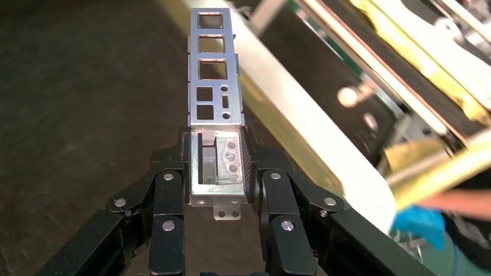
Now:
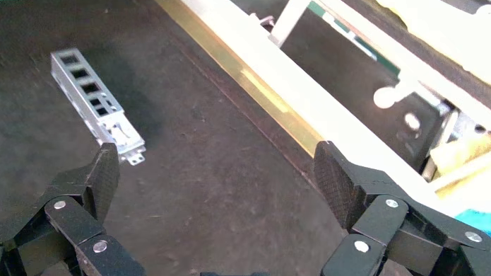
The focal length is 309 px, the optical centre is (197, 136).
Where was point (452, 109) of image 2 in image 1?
[405, 113]
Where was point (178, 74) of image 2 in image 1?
[156, 53]
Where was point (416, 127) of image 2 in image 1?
[373, 126]
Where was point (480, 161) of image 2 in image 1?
[426, 162]
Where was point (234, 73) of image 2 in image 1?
hidden
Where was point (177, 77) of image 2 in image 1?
[155, 56]
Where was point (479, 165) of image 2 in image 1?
[425, 166]
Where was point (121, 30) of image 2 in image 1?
[97, 0]
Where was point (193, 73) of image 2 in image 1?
[172, 54]
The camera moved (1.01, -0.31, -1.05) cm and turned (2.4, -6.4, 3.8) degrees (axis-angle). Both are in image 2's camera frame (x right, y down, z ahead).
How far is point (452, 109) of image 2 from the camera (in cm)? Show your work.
Same point in image 1: (405, 113)
Lens distortion: small
With the camera's turn undone = (405, 113) rotated by (-2.4, 6.4, -3.8) degrees = (457, 108)
Parallax in x = 457 − 452 = 5 px, too small to triangulate
Estimated depth ≈ 140.6 cm
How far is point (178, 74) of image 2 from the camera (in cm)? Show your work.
Same point in image 1: (156, 53)
Lens distortion: small
With the camera's turn undone = (156, 53) rotated by (-2.4, 6.4, -3.8) degrees = (186, 69)
Parallax in x = 186 − 178 = 8 px, too small to triangulate
Estimated depth ≈ 37.5 cm
